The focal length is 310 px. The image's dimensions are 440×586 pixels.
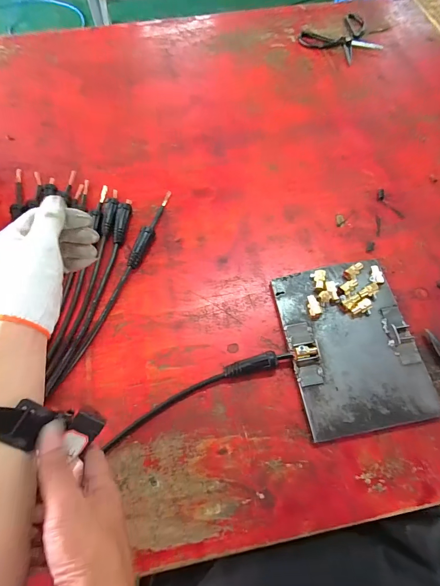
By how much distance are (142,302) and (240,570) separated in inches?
15.58

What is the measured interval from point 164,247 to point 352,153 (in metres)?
0.445

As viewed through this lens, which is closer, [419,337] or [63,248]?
[63,248]

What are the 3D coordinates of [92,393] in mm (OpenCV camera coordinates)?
(-192, 152, 474)

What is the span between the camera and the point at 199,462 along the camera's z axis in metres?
0.438

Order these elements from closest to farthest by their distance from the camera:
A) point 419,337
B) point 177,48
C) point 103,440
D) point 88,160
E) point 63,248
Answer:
point 63,248 → point 103,440 → point 419,337 → point 88,160 → point 177,48

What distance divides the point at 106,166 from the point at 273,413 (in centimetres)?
56.2

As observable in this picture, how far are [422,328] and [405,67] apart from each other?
0.694 metres

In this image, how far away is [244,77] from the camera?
776 mm

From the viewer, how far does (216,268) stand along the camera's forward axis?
0.558m

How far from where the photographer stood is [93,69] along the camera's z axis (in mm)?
763

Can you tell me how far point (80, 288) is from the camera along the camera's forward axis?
1.757 ft

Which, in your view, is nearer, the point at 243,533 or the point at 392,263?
the point at 243,533

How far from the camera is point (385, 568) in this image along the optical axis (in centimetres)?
39.8

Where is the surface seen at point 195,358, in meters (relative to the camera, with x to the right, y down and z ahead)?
(-0.038, 0.103, 0.494)

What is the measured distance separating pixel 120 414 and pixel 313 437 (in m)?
0.278

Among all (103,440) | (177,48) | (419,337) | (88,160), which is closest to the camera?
(103,440)

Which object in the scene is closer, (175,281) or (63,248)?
(63,248)

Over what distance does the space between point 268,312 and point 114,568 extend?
0.379m

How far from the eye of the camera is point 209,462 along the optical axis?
1.418 ft

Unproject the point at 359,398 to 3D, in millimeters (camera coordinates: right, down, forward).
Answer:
(202, 153, 457)

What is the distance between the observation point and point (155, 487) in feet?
1.393

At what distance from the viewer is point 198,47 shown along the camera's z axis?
834 mm
